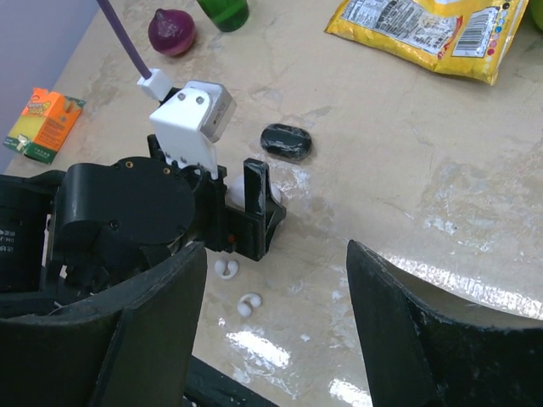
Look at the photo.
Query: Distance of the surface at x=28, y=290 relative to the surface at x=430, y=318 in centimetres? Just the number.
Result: 22.8
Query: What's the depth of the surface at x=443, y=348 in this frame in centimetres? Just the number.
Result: 6.2
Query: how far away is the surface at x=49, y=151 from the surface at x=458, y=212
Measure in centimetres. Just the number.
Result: 62.7
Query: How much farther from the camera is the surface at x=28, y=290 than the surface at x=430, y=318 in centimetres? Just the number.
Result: 13.3
